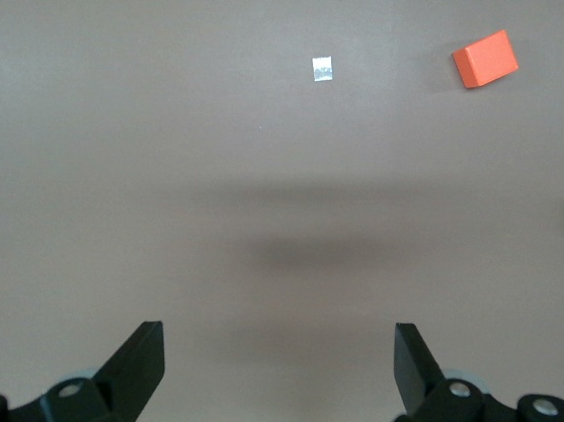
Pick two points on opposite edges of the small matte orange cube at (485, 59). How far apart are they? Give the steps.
Actual span ≈ 4.9 cm
Edges: (477, 42), (495, 79)
Span in the image = √((495 − 477)² + (79 − 42)²) = 41 px
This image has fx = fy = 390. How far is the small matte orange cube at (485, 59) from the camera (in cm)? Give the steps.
Distance = focal length × actual span / span in the image = 390 × 4.9 / 41 = 46.6 cm
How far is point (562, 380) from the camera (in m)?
0.57
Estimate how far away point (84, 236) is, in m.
0.57
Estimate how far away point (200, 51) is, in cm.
51.9
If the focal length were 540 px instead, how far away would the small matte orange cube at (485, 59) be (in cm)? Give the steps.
Distance = focal length × actual span / span in the image = 540 × 4.9 / 41 = 64.5 cm
